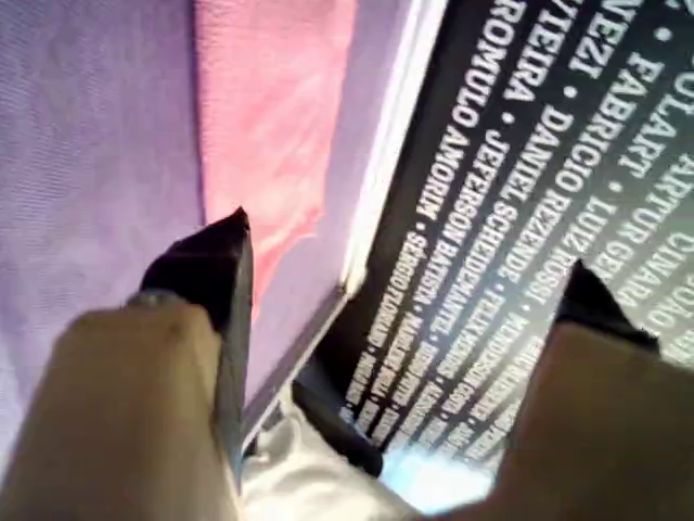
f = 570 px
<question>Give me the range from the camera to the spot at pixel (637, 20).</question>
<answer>Around 0.473 metres.</answer>
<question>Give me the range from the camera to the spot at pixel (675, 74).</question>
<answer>Around 0.482 metres.</answer>
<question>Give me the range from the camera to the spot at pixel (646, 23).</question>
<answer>Around 0.470 metres.</answer>
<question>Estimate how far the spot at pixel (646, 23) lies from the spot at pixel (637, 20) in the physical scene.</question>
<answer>Just about 0.008 metres.</answer>
